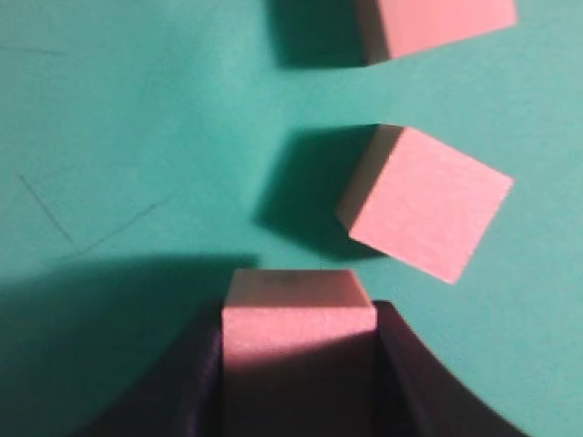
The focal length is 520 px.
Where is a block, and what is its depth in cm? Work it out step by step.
Position in the image: (421, 201)
Opposite edges: (394, 256), (449, 147)
Size in pixels = √((449 − 394)² + (256 − 147)²) = 122 px
Physical size ≈ 3.0 cm
Distance = focal length × physical size / size in pixels = 520 × 3.0 / 122 = 12.8 cm
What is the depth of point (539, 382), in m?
0.172
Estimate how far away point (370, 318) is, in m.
0.105
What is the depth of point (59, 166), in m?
0.150
